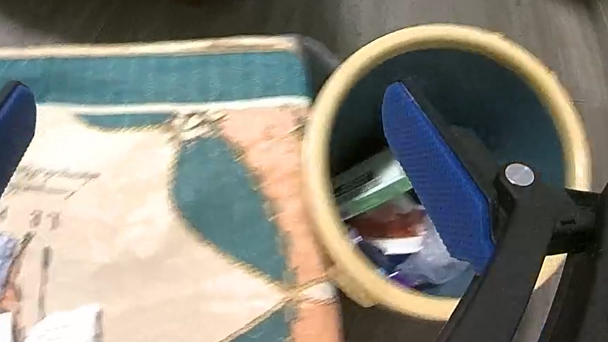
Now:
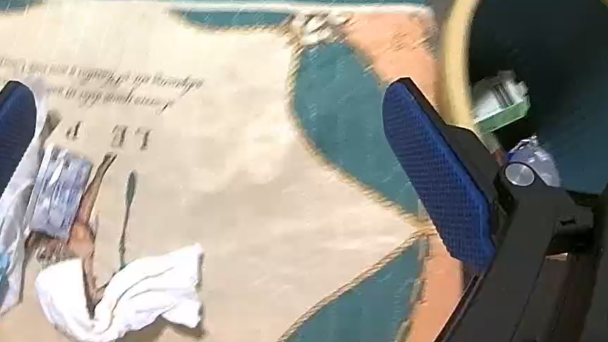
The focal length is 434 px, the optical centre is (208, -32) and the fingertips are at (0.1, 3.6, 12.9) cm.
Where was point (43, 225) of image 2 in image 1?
out of view
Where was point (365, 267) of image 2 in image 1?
[237, 326]
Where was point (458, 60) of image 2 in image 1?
[317, 150]
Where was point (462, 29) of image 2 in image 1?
[323, 121]
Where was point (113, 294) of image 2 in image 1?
[32, 340]
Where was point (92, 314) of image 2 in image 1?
out of view
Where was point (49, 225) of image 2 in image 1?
out of view
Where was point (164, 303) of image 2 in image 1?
out of view
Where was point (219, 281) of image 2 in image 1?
[115, 333]
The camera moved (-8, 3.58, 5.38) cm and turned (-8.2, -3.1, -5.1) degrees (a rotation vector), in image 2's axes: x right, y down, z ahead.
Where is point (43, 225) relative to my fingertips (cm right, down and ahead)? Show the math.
Same point in image 1: out of view, so can't triangulate
Depth ≈ 21.8 cm
Right of the camera ≈ -10.1 cm
Down from the camera ≈ 15.8 cm
Offset = (right, down, depth) − fingertips = (-10.1, 15.8, 21.8) − (0.1, 3.6, 12.9) = (-10.2, 12.2, 8.9) cm
Would closing now pinch that exact spot? no
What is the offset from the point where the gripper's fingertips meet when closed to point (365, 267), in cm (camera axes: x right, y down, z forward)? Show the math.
Same point in image 1: (237, 326)
Lens distortion: too large to triangulate
Depth ≈ 19.8 cm
Right of the camera ≈ 9.2 cm
Down from the camera ≈ 17.6 cm
Offset = (right, down, depth) − fingertips = (9.2, 17.6, 19.8) − (0.1, 3.6, 12.9) = (9.1, 14.0, 6.9) cm
Would closing now pinch that exact spot? no
